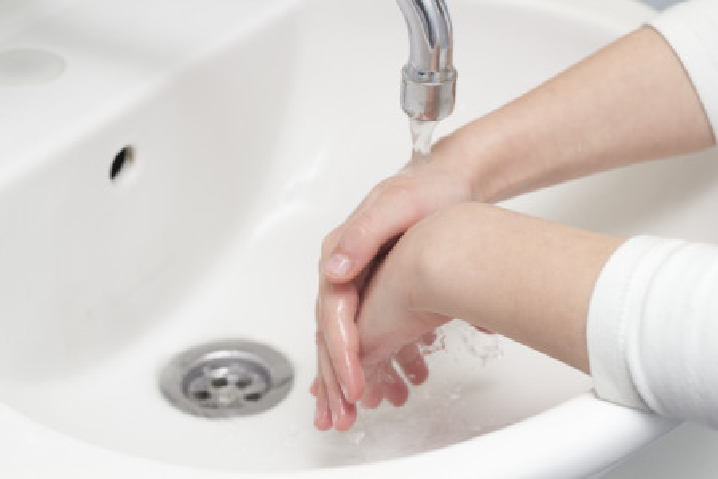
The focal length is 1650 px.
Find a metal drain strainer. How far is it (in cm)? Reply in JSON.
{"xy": [227, 379], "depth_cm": 95.7}
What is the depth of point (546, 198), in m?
1.02
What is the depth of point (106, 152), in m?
0.89
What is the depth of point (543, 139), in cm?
90.5
